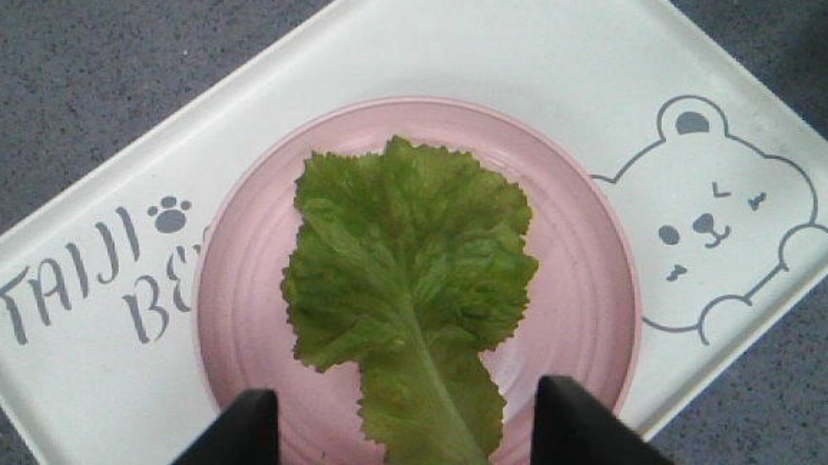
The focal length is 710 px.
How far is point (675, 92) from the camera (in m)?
0.366
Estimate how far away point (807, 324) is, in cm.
33.5
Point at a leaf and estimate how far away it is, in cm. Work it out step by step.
Location: (410, 296)
Opposite edges: (387, 464), (424, 145)
Apparent size = √((424 − 387)² + (464 − 145)²) = 321 px
Real size ≈ 14.7 cm
Distance from the camera = focal length × real size ÷ apparent size = 710 × 14.7 ÷ 321 = 32.5 cm
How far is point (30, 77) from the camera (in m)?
0.379
